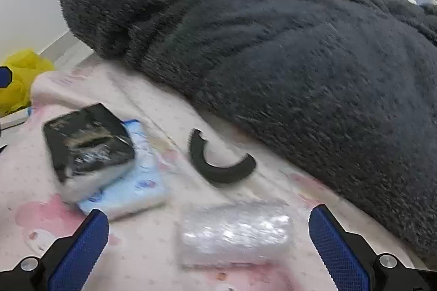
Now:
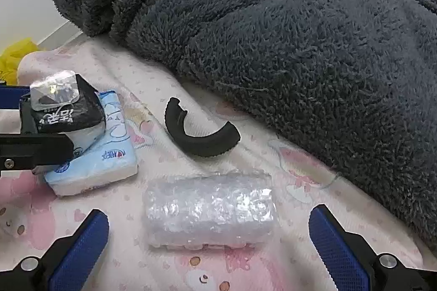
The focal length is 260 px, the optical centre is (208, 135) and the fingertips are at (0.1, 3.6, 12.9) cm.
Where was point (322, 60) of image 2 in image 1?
[332, 100]
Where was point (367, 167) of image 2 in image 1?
[367, 192]
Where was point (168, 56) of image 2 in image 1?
[185, 85]
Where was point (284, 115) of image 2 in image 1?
[295, 146]
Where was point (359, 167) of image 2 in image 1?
[360, 192]
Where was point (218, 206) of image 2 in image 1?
[245, 231]
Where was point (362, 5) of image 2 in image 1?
[367, 43]
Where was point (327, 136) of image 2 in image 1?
[333, 165]
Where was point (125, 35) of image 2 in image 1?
[140, 60]
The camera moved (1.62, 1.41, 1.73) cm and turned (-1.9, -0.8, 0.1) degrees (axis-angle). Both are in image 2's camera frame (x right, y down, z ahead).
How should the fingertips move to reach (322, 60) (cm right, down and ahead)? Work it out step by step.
Same point in image 1: (332, 100)
Lens distortion: too large to triangulate
Depth by eye: about 12.7 cm
Right of the camera: about 6.2 cm
Down from the camera: about -4.1 cm
Offset = (right, down, depth) - fingertips = (6.2, -4.1, 12.7) - (0.1, 3.6, 12.9) = (6.1, -7.7, -0.2) cm
If I closed now, would that point be between the fingertips? no
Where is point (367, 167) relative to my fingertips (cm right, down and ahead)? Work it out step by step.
Same point in image 1: (367, 192)
Lens distortion: too large to triangulate
Depth by eye: about 12.3 cm
Right of the camera: about 8.8 cm
Down from the camera: about 1.8 cm
Offset = (right, down, depth) - fingertips = (8.8, 1.8, 12.3) - (0.1, 3.6, 12.9) = (8.7, -1.8, -0.6) cm
If I closed now, would that point be between the fingertips? no
